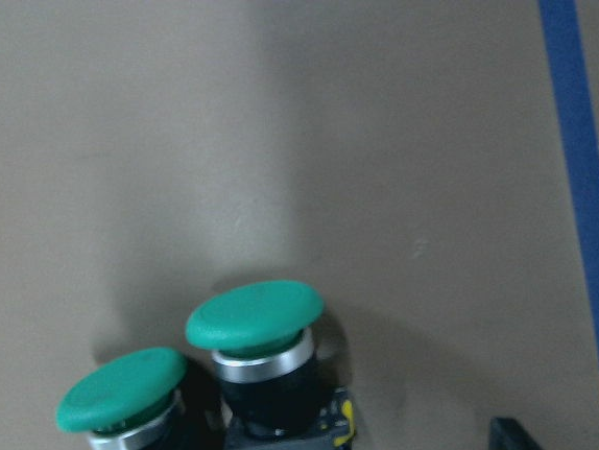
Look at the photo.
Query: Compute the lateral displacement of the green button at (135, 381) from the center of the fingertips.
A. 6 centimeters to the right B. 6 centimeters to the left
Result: B
